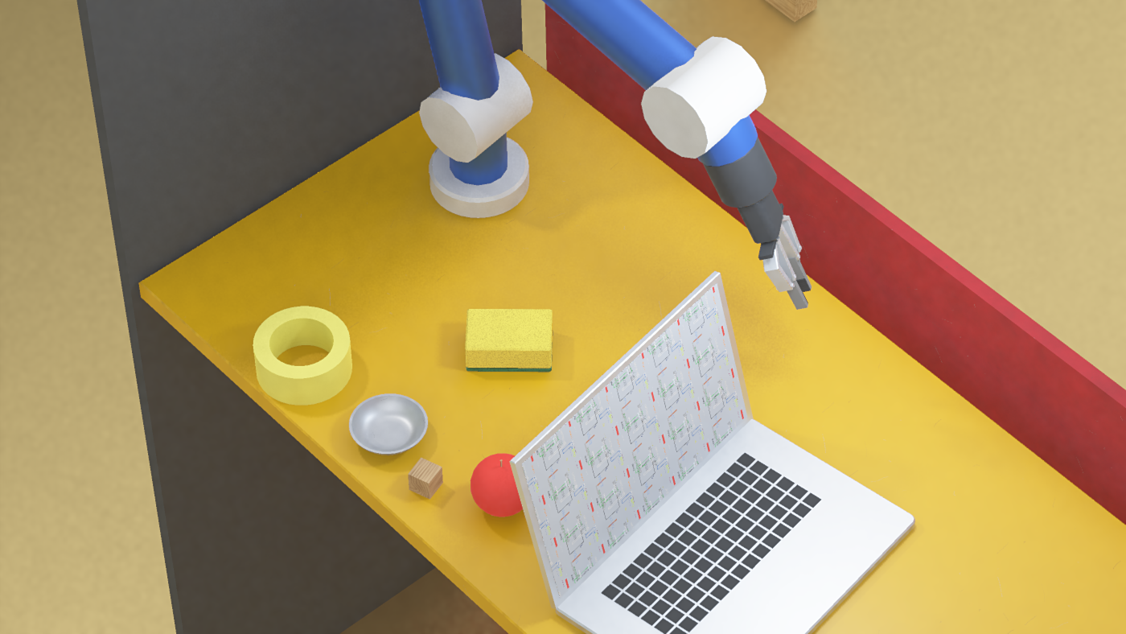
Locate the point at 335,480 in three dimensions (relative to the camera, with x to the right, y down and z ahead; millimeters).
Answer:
(-312, 225, 4892)

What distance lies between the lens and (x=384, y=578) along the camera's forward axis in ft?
16.83

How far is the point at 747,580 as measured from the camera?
13.103ft

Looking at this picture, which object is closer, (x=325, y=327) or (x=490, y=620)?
(x=325, y=327)

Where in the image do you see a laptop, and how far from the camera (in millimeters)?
(692, 498), 4074 millimeters

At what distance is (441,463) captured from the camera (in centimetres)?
413.0

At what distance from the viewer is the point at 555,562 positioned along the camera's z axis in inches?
155.27

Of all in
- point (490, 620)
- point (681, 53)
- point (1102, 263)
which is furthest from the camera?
point (1102, 263)

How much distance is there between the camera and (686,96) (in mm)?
3860

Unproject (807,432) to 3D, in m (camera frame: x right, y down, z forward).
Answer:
(0.286, 0.135, 4.154)

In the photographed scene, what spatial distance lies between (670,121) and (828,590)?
1.826ft

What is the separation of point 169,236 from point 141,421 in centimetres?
111.9

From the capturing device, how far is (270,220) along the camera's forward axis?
439.5 cm

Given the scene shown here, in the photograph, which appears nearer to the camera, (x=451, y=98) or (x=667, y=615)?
(x=667, y=615)

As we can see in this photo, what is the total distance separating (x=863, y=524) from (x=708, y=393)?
23.1 centimetres

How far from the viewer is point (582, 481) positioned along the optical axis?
12.920ft

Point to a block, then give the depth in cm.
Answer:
(425, 478), 407.8 cm

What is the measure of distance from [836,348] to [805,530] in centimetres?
29.1

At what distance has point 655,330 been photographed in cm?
396.3
